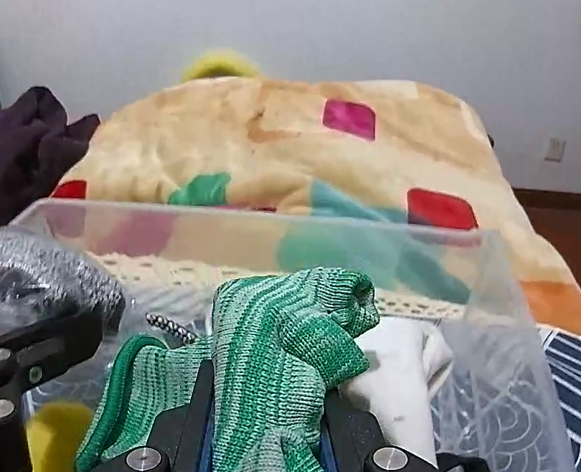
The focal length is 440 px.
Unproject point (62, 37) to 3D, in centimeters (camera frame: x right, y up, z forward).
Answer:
(-80.3, 73.6, 133.9)

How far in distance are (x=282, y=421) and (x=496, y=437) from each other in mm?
109

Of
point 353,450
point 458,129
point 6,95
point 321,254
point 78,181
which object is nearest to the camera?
point 353,450

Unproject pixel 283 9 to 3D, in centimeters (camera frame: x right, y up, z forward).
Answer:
(-1.2, 73.7, 131.3)

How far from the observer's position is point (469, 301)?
0.218m

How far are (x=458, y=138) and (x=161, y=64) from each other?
3.650ft

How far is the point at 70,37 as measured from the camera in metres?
1.342

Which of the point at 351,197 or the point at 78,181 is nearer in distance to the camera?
the point at 351,197

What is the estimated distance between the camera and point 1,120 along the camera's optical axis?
26.71 inches

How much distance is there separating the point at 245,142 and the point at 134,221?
1.400 feet

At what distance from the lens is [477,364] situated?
0.623ft

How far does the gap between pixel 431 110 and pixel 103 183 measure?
21.48 inches

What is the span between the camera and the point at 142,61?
1.406 m

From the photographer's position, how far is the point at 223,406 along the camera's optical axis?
9.0cm

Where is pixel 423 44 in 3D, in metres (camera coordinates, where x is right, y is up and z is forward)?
(0.452, 0.649, 1.353)

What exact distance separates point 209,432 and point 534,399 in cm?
10.5

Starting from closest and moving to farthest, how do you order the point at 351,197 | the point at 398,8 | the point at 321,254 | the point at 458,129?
the point at 321,254, the point at 351,197, the point at 458,129, the point at 398,8

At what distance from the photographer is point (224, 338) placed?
10.6 cm

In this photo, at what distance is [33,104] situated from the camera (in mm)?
707

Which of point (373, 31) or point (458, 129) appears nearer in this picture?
point (458, 129)

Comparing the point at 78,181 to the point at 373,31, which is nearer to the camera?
the point at 78,181

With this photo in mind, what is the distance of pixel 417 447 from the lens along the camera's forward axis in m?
0.098

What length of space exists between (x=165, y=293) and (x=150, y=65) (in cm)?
138.2
